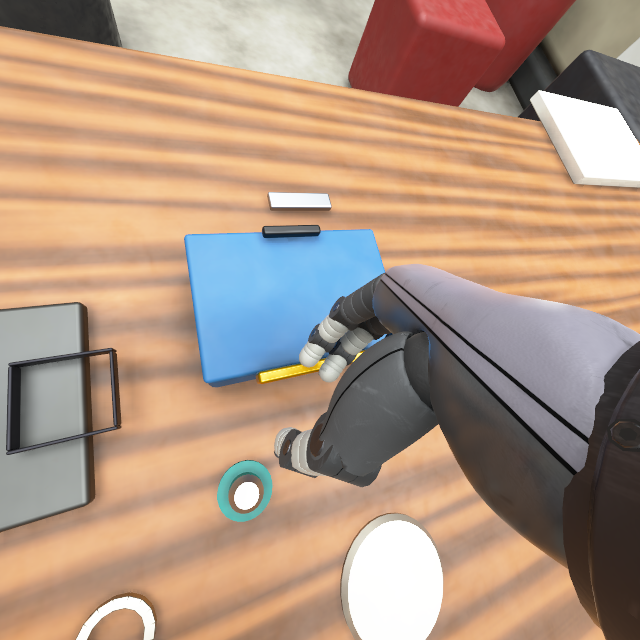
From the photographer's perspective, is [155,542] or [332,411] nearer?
[332,411]

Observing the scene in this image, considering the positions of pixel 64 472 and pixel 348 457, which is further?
pixel 64 472

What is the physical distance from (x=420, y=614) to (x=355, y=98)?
731 millimetres

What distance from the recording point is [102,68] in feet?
1.177

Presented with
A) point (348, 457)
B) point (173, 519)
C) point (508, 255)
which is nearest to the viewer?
point (348, 457)

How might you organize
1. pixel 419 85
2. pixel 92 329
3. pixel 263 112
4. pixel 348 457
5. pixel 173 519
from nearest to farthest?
pixel 348 457 < pixel 173 519 < pixel 92 329 < pixel 263 112 < pixel 419 85

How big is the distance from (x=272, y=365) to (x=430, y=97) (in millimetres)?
1918

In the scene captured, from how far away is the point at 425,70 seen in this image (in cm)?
137.5

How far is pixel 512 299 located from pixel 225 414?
28.2cm

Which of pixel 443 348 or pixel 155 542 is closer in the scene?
pixel 443 348

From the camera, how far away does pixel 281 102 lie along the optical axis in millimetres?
439

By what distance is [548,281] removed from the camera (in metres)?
0.513

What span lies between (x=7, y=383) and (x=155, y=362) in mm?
107

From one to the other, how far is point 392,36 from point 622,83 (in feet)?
3.401

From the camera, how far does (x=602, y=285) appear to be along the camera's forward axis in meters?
0.564

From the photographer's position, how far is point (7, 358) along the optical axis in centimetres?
23.5

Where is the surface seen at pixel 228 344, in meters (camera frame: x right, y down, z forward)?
(-0.077, 0.021, 0.233)

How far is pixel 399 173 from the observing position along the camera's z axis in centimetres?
47.5

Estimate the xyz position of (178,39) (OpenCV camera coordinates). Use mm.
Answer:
(-731, -1450, 1426)

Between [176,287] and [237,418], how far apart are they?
0.520 ft

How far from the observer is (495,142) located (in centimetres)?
59.8

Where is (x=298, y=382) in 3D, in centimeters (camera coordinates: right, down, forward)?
(-2.5, 7.2, 31.8)

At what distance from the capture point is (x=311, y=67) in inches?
66.18
